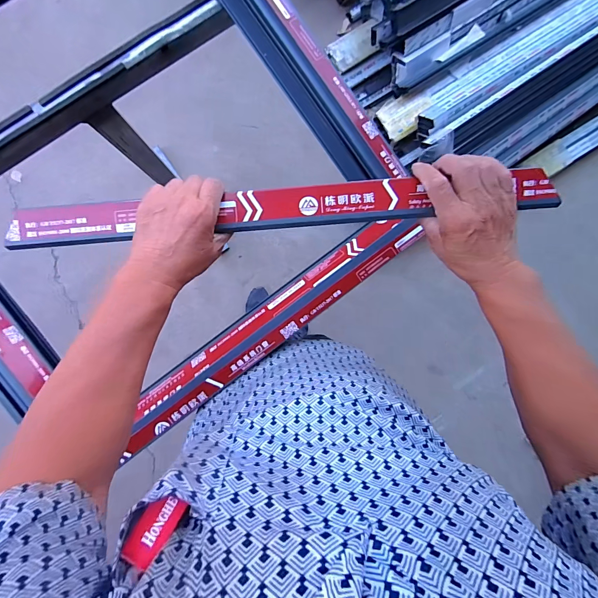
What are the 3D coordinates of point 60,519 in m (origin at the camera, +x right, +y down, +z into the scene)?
(-0.179, 0.162, 0.259)

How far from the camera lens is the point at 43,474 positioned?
27.0 centimetres

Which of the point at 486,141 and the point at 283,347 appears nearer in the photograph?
the point at 283,347

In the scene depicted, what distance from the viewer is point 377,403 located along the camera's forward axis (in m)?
0.338

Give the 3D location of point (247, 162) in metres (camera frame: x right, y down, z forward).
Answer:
(-0.223, -0.589, 1.336)

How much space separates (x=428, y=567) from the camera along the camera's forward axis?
19.3 cm

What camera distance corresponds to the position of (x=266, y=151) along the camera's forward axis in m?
1.359

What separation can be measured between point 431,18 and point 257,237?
3.302ft

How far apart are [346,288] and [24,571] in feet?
1.404

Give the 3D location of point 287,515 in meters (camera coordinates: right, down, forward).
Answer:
(-0.008, 0.133, 0.224)

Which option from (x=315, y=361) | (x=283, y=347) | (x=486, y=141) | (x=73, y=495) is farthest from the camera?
(x=486, y=141)

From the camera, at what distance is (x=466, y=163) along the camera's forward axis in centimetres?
34.9

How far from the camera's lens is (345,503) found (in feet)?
0.764

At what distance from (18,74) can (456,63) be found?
5.816ft

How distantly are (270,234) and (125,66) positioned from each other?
2.867 feet

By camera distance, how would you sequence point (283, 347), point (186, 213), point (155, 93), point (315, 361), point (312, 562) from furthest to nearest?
point (155, 93), point (283, 347), point (315, 361), point (186, 213), point (312, 562)

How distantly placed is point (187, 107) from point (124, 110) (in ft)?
0.744

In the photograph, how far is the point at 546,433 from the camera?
37.1 centimetres

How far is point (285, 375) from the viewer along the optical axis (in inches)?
15.69

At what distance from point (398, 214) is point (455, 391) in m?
1.441

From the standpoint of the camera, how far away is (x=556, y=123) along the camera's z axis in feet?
4.102

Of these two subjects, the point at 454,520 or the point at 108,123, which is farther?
the point at 108,123
